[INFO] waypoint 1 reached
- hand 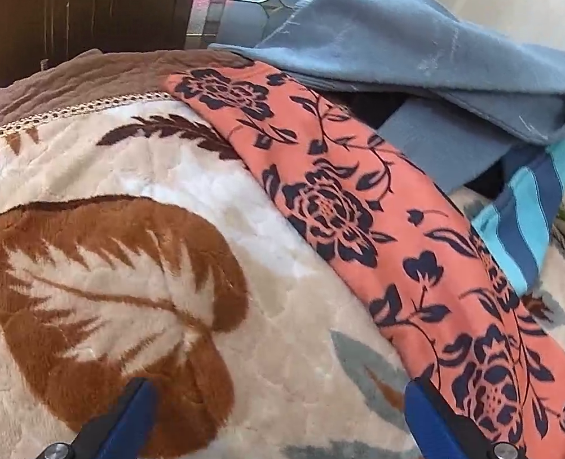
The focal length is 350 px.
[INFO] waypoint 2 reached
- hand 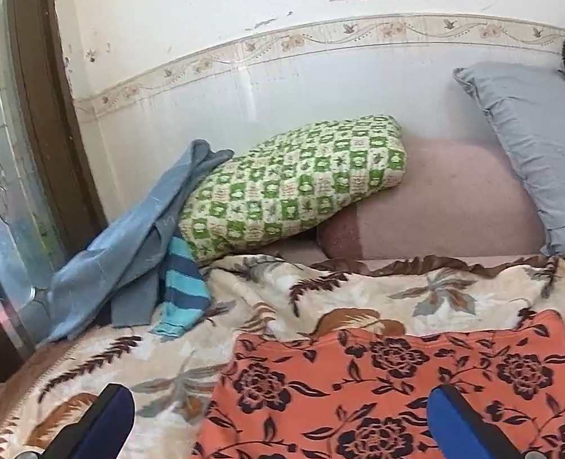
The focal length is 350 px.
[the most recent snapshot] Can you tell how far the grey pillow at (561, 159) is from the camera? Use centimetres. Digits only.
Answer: 55.8
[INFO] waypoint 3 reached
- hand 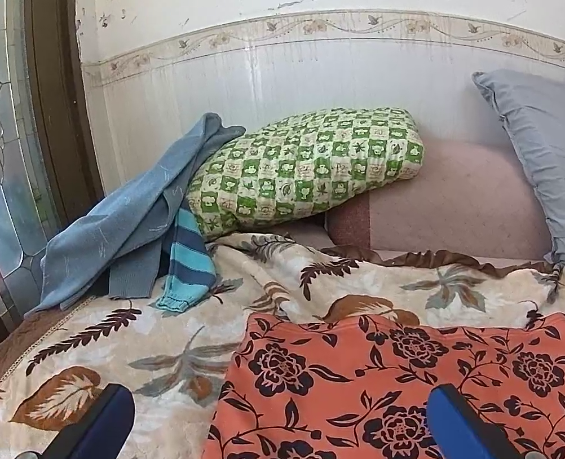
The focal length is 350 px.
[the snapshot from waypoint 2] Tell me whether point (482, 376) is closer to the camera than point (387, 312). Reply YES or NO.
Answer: YES.
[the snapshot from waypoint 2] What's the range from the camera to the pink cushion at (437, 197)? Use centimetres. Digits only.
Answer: 71.6
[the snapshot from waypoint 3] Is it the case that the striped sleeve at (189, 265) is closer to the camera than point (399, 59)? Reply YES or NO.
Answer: YES.
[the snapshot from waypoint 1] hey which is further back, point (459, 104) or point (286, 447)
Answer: point (459, 104)
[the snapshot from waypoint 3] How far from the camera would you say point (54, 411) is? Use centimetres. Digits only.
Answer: 32.6
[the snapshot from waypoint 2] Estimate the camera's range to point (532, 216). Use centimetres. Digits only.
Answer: 64.0
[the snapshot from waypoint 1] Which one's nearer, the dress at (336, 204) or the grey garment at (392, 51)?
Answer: dress
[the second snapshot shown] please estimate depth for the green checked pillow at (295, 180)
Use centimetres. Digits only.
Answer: 72.0
